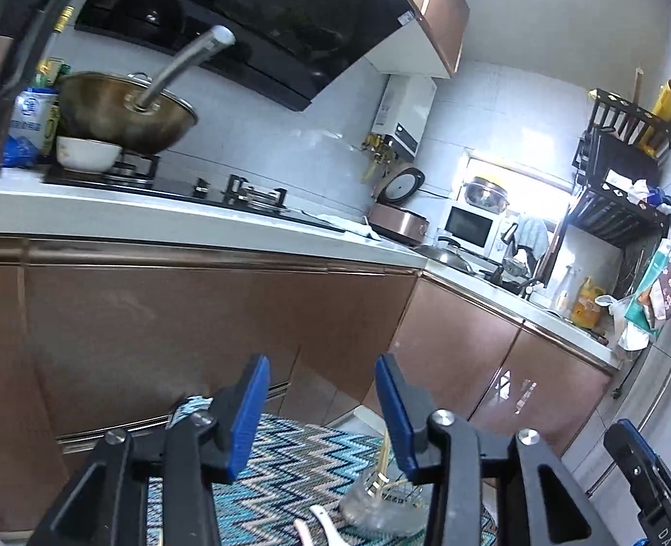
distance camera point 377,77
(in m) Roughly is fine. Its depth is about 1.33 meters.
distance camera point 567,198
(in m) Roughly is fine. Its depth is about 1.28 meters.
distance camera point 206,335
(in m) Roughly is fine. Its depth is about 0.47 meters.
